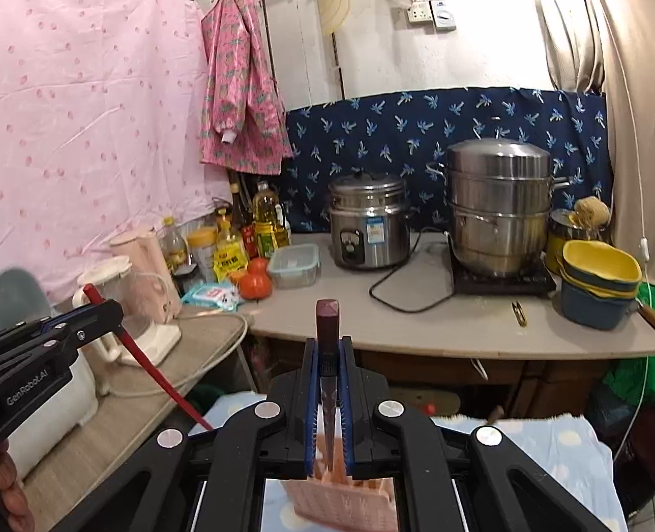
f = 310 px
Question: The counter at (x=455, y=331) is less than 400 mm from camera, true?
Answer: No.

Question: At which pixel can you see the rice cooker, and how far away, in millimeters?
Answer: (x=368, y=222), 851 mm

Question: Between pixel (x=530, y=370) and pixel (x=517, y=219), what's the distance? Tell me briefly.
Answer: About 394 mm.

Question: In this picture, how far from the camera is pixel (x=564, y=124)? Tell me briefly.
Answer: About 727 mm from the camera.

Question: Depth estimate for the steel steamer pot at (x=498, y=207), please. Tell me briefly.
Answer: I'd say 626 mm.

